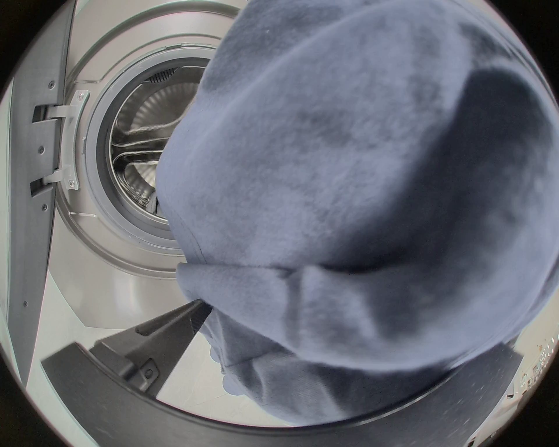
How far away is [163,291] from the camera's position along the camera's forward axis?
0.834 feet

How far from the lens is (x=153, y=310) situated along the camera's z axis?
0.261 meters

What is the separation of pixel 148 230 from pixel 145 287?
12.7 centimetres

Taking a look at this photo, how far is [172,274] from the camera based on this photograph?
0.250 meters

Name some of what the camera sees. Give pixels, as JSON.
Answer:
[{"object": "cloth", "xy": [361, 175]}]

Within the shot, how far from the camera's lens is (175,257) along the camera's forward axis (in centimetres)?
24.0

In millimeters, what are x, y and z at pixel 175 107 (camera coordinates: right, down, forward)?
(-288, -319, 300)

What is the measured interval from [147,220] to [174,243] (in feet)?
0.243

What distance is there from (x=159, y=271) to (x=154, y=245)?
0.062 metres

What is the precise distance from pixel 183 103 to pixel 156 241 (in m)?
0.384

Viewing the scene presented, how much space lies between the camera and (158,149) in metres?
0.337

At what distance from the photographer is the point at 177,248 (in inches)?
9.19

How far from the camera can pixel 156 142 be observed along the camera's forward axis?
323mm

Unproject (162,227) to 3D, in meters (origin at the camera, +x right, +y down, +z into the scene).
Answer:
(-0.225, 0.008, 0.245)

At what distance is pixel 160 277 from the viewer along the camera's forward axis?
0.774 ft
